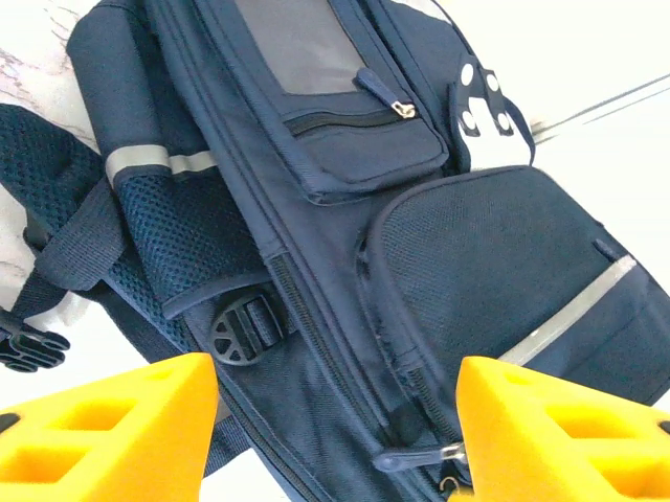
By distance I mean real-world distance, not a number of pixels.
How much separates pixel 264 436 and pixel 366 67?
226 mm

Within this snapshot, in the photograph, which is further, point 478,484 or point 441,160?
point 441,160

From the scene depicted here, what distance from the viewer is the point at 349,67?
0.829 ft

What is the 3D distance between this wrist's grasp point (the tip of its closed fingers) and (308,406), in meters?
0.12

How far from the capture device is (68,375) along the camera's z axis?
198 millimetres

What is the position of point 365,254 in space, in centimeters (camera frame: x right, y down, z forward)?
(1.6, 0.3, 20.0)

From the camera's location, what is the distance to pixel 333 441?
204mm

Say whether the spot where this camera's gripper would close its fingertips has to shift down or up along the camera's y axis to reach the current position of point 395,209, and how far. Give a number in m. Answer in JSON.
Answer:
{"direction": "up", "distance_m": 0.050}

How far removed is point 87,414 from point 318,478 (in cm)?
16.4

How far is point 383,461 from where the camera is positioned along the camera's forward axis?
183mm

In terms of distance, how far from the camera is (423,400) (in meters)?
0.18

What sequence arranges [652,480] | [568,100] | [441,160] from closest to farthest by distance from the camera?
[652,480]
[441,160]
[568,100]

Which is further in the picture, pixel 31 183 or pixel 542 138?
pixel 542 138

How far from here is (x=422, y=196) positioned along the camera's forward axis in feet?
0.73

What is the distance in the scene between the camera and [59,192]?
0.18m

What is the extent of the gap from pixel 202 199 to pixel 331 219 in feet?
0.21

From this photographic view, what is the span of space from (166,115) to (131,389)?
0.17 metres

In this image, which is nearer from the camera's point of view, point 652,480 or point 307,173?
point 652,480

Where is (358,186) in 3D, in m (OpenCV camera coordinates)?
(0.013, -0.032, 0.211)

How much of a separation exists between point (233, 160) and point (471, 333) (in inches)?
5.66

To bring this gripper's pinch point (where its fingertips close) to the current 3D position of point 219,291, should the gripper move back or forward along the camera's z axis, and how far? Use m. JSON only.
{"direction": "forward", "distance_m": 0.099}

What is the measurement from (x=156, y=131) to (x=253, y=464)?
200mm

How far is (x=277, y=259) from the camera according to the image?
20.0 cm

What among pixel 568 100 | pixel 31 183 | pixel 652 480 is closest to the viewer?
pixel 652 480

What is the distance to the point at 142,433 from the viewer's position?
6.1 centimetres

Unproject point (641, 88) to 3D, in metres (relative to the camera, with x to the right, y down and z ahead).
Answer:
(0.473, -0.247, 0.624)

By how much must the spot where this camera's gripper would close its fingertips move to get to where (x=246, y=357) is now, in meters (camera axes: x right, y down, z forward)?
(-0.043, 0.022, 0.102)
